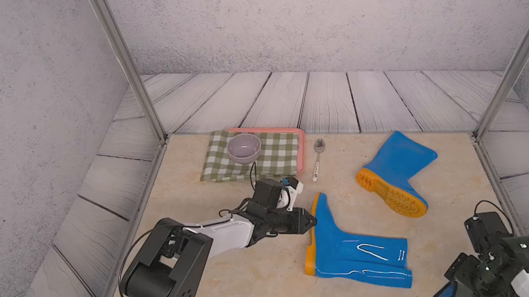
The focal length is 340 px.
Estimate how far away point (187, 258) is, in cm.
48.9
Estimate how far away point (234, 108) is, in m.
1.184
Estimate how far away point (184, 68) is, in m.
1.061
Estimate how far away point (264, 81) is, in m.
1.105
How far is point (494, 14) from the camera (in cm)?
93.6
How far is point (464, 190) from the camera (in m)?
1.076
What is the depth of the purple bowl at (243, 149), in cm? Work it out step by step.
True size: about 11.4 cm
Opposite edges: (226, 149), (260, 149)
Size in the image = 260 - 226 = 34 px
Distance from the camera = focal length * true size / size in the image = 340 * 11.4 / 34 = 114.0 cm
